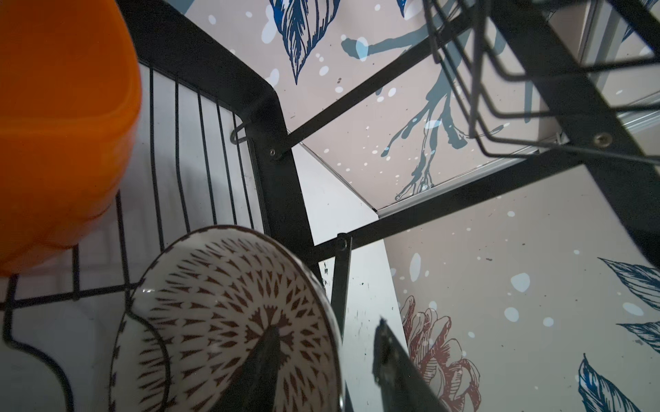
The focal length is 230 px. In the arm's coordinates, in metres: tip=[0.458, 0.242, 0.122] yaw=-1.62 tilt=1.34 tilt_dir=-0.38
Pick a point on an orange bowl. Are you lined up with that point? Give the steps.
Orange bowl: pixel (53, 198)
Where the gripper would land, going straight down: (325, 335)
Error right in the image ≈ -0.089 m
Error up in the image ≈ 0.022 m
Image right, in the arm's axes = (cos(yaw), sin(yaw)) = (cos(-1.62), sin(-1.62)) = (-0.049, -0.999)
Image up, in the arm's axes = (-sin(yaw), cos(yaw)) = (0.999, -0.049)
Move = error right × image right + error up × image up = -0.089 × (-0.049, -0.999) + 0.022 × (0.999, -0.049) = (0.026, 0.088) m
Target = tip + move = (0.458, 0.242) + (0.026, 0.088) = (0.484, 0.330) m
Distance to move = √(0.026² + 0.088²) = 0.092 m
Lined up (within 0.02 m)? 0.092 ≥ 0.02, so no
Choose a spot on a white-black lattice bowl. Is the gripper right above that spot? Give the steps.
White-black lattice bowl: pixel (211, 266)
Where the gripper would land, going straight down: (325, 335)
Error right in the image ≈ -0.026 m
Error up in the image ≈ 0.034 m
Image right, in the arm's axes = (cos(yaw), sin(yaw)) = (cos(-1.62), sin(-1.62)) = (-0.049, -0.999)
Image up, in the arm's axes = (-sin(yaw), cos(yaw)) = (0.999, -0.049)
Move = error right × image right + error up × image up = -0.026 × (-0.049, -0.999) + 0.034 × (0.999, -0.049) = (0.035, 0.024) m
Target = tip + move = (0.458, 0.242) + (0.035, 0.024) = (0.493, 0.266) m
Distance to move = √(0.035² + 0.024²) = 0.042 m
Lined up (within 0.02 m)? 0.042 ≥ 0.02, so no
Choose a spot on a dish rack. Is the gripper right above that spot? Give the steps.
Dish rack: pixel (179, 52)
Where the gripper would land, going straight down: (325, 335)
Error right in the image ≈ -0.095 m
Error up in the image ≈ 0.171 m
Image right, in the arm's axes = (cos(yaw), sin(yaw)) = (cos(-1.62), sin(-1.62)) = (-0.049, -0.999)
Image up, in the arm's axes = (-sin(yaw), cos(yaw)) = (0.999, -0.049)
Move = error right × image right + error up × image up = -0.095 × (-0.049, -0.999) + 0.171 × (0.999, -0.049) = (0.175, 0.087) m
Target = tip + move = (0.458, 0.242) + (0.175, 0.087) = (0.633, 0.329) m
Distance to move = √(0.175² + 0.087²) = 0.195 m
Lined up (within 0.02 m)? 0.195 ≥ 0.02, so no
